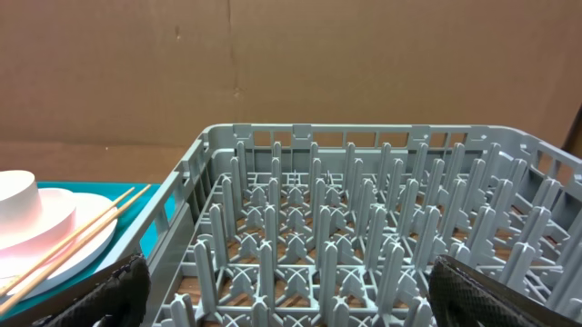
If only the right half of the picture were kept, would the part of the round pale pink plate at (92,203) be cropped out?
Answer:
Yes
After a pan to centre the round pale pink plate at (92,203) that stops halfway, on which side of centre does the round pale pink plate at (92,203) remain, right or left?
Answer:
Left
